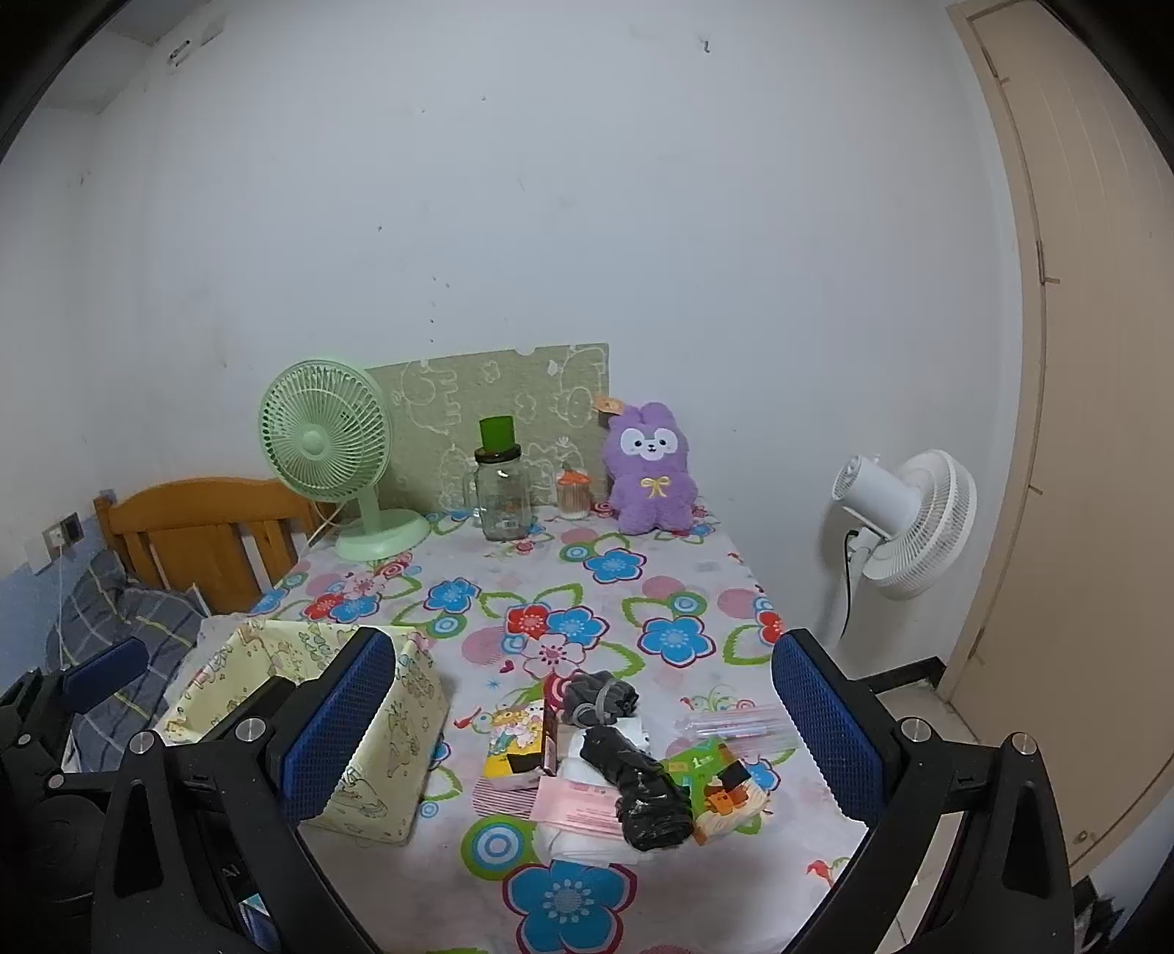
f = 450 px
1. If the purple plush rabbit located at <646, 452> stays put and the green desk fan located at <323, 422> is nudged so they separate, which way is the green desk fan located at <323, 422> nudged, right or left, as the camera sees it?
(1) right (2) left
(2) left
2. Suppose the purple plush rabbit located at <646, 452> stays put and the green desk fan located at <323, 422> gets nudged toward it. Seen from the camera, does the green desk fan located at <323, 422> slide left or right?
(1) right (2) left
(1) right
